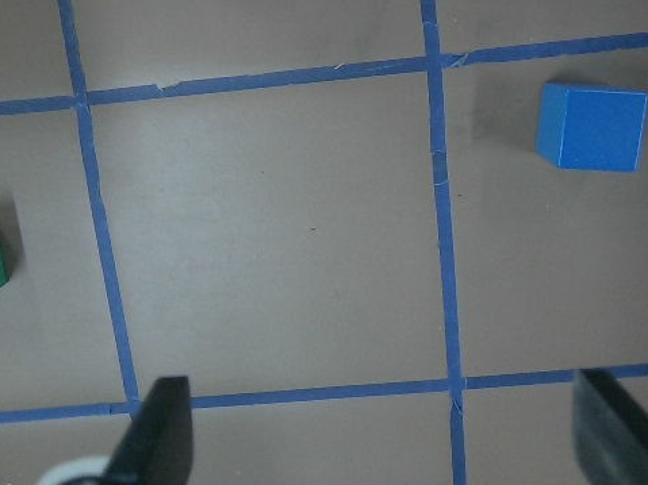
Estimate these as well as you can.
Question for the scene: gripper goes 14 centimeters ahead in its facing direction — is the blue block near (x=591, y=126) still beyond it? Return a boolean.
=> true
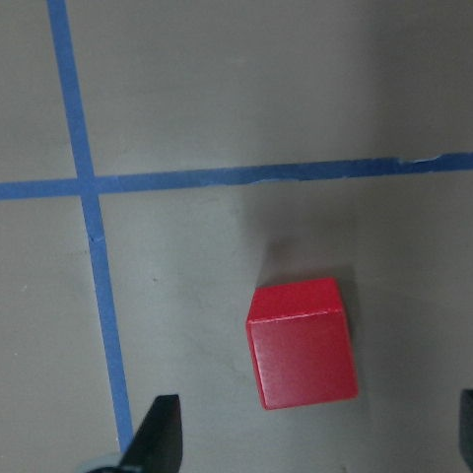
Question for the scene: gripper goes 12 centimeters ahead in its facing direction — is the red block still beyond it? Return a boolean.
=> false
